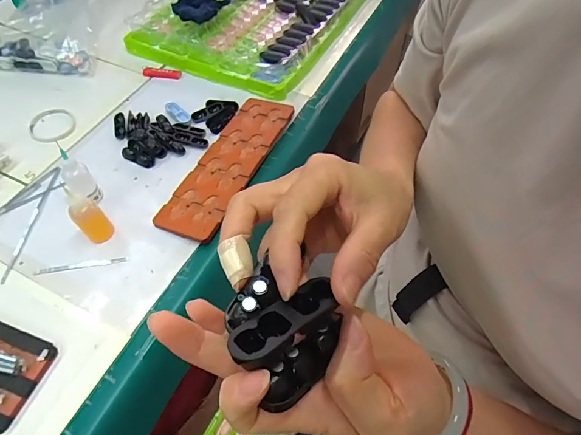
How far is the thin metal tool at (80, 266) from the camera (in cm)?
56.7
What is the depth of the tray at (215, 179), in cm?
66.5
